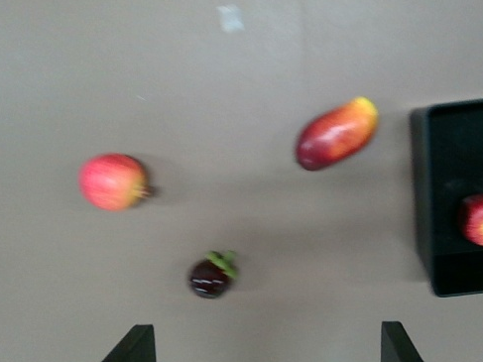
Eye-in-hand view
The up/down offset of the box @ (422, 202) from the tool axis, in the gripper's own frame, is 12 mm up.
Ignoring sideways offset, the box @ (422, 202) is ahead of the fingertips along the gripper's pointing direction by 337 mm.
In the pointing direction, the distance still to close between the jaws and the dark fruit @ (211, 276) is 367 mm.
